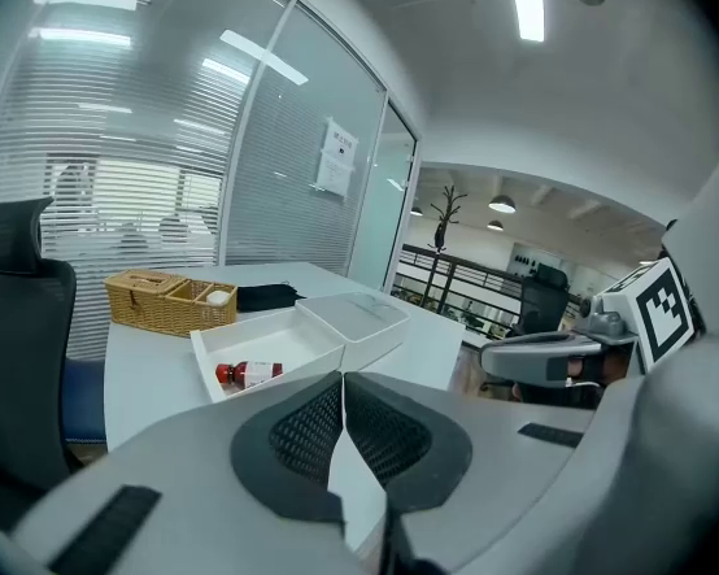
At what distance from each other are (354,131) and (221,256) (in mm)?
1231

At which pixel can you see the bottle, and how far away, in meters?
[248, 374], 0.246 meters

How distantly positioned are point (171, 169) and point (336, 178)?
0.959 meters

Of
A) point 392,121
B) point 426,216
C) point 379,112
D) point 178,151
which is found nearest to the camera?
point 178,151

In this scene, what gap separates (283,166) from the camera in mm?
873

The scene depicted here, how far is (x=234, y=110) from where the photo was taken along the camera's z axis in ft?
1.826

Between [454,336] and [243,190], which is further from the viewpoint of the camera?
[243,190]

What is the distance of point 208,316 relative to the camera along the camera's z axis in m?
0.318

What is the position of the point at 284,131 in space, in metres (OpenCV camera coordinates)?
(-0.368, -0.804, 0.792)

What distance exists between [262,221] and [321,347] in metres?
0.804

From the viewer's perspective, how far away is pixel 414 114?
1.709 metres

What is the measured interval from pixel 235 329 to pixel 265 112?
1000 mm

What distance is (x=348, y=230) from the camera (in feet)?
4.953

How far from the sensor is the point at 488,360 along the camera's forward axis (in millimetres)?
139

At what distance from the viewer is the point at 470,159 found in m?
1.925

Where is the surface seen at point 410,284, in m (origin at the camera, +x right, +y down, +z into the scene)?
(0.817, -0.039, 3.099)

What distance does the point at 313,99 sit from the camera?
2.709 ft

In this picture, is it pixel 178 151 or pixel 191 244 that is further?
pixel 191 244
